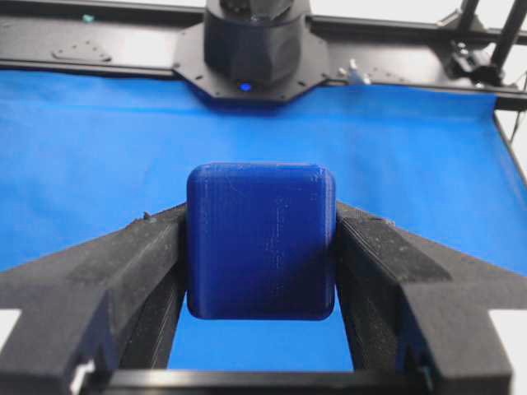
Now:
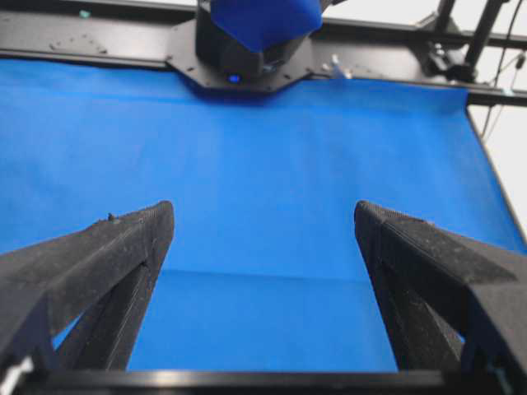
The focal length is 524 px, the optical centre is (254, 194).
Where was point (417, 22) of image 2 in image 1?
[439, 20]
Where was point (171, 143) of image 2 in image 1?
[179, 159]
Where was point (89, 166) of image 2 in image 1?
[93, 186]
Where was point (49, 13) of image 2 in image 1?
[52, 19]
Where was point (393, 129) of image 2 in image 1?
[415, 139]
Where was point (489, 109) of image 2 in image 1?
[518, 114]
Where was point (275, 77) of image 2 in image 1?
[288, 85]
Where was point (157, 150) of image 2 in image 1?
[165, 167]
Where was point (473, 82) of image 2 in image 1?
[500, 85]
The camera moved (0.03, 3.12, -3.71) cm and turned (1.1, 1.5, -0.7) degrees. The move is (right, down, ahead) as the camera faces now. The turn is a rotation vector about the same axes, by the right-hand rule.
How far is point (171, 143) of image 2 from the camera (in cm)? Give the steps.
Match in image 1: (179, 159)
Lens distortion: small
Without the rotation = (179, 159) rotated by (-1.1, -1.5, 0.7) degrees = (165, 168)
Shift in y = 168 - 143 = 25 px
Pixels from centre = 168 - 194 = -26 px
Depth = (focal length × move down - pixels from centre × move ahead) / shift = (524 × 3.12 - (-26) × (-3.71)) / 25 = (1634.88 - 96.46) / 25 = 1538.42 / 25 = 61.5 cm
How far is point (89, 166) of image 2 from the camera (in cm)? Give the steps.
Match in image 1: (93, 186)
Lens distortion: small
Without the rotation = (93, 186) rotated by (-1.1, -1.5, 0.7) degrees = (78, 194)
Shift in y = 194 - 166 = 28 px
Pixels from centre = 194 - 194 = 0 px
Depth = (focal length × move down - pixels from centre × move ahead) / shift = (524 × 3.12 - 0 × (-3.71)) / 28 = (1634.88 - 0) / 28 = 1634.88 / 28 = 58.4 cm
